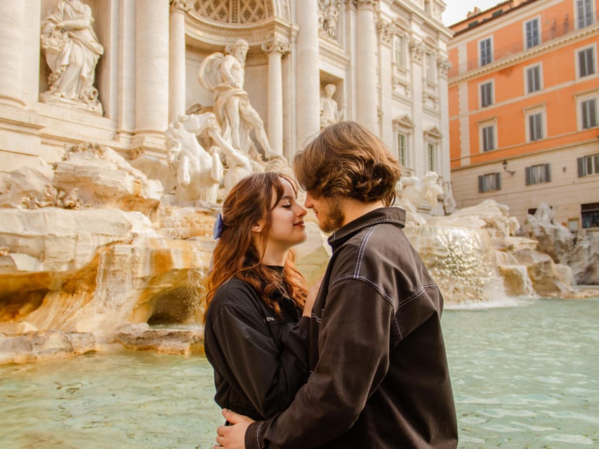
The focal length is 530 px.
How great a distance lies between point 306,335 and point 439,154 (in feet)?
78.4

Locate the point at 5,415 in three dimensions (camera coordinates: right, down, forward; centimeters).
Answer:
(-156, 101, 281)

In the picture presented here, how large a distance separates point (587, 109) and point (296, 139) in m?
15.5

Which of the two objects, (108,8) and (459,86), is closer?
(108,8)

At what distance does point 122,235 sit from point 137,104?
642 centimetres

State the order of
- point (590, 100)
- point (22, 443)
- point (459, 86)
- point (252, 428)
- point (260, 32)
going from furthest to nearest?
point (459, 86), point (590, 100), point (260, 32), point (22, 443), point (252, 428)

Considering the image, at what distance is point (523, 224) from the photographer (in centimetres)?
1796

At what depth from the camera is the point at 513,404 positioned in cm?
298

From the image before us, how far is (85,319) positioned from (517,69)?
86.9ft

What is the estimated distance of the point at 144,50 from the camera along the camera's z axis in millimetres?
11001

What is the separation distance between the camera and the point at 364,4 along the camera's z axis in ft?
60.7

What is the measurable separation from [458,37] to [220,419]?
30.4m

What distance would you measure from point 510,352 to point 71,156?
513cm

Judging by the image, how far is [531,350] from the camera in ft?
15.0

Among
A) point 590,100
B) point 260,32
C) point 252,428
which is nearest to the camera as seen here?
point 252,428

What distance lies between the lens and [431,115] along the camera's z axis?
23.5 meters

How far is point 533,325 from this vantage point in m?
6.14

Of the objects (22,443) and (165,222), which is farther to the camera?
(165,222)

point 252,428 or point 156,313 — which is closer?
point 252,428

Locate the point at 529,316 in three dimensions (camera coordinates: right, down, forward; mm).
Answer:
(3062, 1232, 7104)

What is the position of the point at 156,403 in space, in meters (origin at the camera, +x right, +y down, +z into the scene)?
(-0.82, 1.03, 3.06)

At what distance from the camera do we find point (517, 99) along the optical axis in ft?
86.7

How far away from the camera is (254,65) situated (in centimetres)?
1604
